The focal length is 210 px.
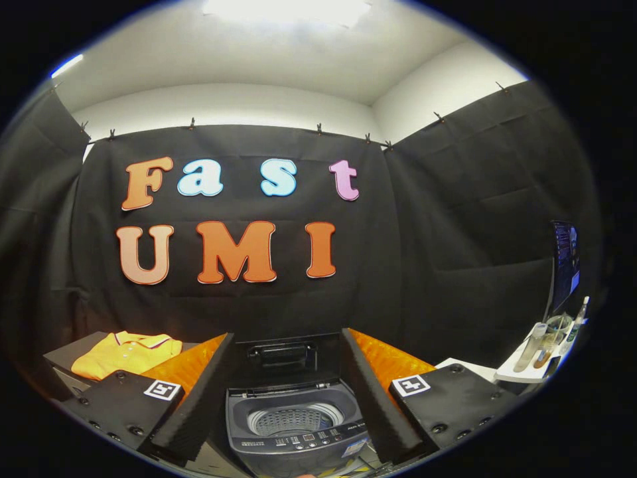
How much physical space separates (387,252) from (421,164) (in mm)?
712

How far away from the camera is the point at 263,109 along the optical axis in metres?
1.554

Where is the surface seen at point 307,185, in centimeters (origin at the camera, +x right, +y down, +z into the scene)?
(-5.5, -33.9, 115.1)

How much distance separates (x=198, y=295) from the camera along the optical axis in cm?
82.5

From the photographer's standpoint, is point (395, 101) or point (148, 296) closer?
point (148, 296)

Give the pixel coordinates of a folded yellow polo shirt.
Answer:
(127, 354)

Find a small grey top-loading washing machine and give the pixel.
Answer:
(292, 425)

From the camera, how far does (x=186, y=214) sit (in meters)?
0.857

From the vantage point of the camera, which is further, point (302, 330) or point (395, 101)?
point (395, 101)

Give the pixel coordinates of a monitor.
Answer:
[565,265]

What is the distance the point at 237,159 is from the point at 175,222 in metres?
0.502

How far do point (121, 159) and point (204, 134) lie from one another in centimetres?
53.5

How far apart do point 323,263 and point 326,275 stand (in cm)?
7.3

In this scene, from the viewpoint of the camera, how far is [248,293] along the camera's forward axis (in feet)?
3.028

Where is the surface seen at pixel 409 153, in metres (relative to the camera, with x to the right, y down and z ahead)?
(0.667, -0.692, 1.306)

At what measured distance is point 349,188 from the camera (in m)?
1.257

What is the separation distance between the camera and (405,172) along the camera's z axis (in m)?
1.338

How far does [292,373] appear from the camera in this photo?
0.577m

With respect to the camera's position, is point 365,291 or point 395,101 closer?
point 365,291

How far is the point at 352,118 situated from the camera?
6.418ft

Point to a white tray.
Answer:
[508,373]
